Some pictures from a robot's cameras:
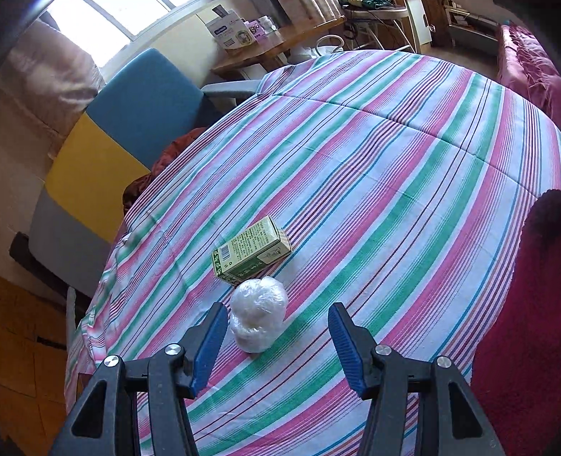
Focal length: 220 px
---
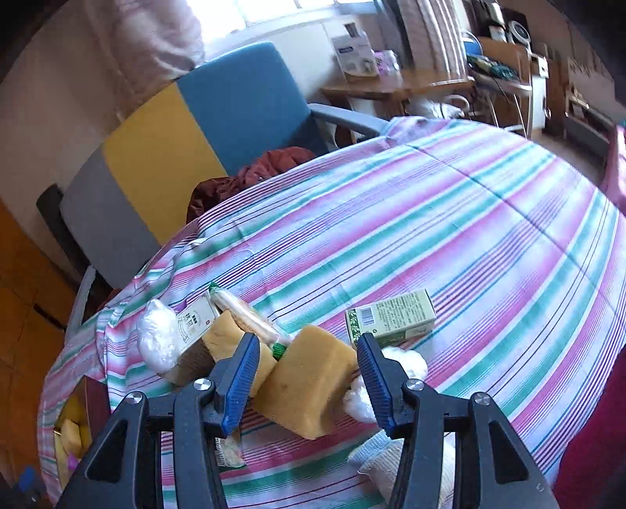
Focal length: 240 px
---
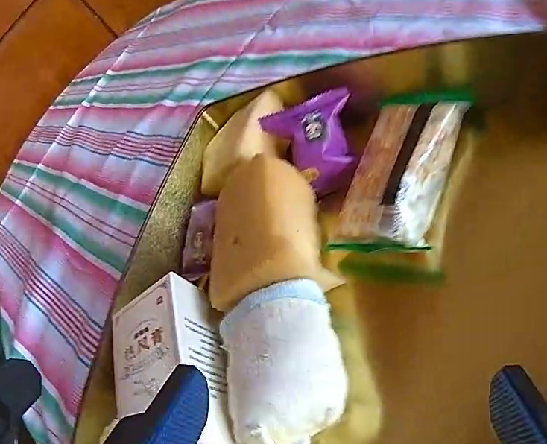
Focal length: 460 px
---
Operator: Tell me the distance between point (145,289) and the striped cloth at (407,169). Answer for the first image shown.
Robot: As the crow flies, point (145,289) to the striped cloth at (407,169) is 0.390 m.
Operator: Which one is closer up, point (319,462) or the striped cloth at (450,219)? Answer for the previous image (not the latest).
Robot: Measured from the camera, the closer of point (319,462) and the striped cloth at (450,219) is point (319,462).
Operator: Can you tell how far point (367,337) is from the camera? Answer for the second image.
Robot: Looking through the camera, point (367,337) is about 0.109 m away.
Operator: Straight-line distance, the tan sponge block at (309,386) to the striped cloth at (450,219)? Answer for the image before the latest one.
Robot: distance from the tan sponge block at (309,386) to the striped cloth at (450,219) is roughly 0.242 m
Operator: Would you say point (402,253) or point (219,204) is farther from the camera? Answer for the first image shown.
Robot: Between point (402,253) and point (219,204), the one lying at greater depth is point (219,204).
